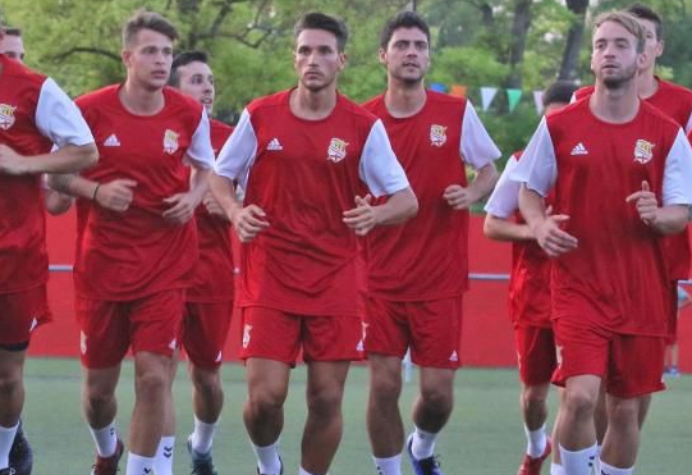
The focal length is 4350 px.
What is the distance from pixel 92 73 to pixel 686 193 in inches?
2105

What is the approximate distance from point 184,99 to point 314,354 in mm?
2224

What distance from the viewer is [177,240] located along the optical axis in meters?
20.1

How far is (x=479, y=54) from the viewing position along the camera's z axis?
72.4 m

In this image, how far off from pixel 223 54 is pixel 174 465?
141 feet

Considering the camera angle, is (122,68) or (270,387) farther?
(122,68)

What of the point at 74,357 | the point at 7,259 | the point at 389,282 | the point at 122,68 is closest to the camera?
the point at 7,259

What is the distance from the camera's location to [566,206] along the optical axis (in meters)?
18.3

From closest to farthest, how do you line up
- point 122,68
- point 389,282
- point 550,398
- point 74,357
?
point 389,282 < point 550,398 < point 74,357 < point 122,68

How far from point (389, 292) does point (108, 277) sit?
2.12 m

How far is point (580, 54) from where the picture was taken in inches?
3141

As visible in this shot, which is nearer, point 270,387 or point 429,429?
point 270,387

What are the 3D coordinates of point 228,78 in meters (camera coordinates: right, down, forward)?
(-1.86, -2.51, 68.69)

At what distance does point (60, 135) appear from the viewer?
1813 centimetres

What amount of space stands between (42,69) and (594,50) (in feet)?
172

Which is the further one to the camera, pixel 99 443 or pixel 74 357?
pixel 74 357

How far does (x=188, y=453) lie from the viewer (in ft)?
90.9

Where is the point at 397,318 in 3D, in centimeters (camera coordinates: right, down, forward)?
(25, 40, 2155)

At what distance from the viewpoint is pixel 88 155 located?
18.1 m

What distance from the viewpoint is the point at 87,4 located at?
230ft

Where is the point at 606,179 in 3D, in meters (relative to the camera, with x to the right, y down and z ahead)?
(1.08, -0.24, 18.09)

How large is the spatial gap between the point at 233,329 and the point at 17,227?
34.6 metres

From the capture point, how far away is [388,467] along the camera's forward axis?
21.2m
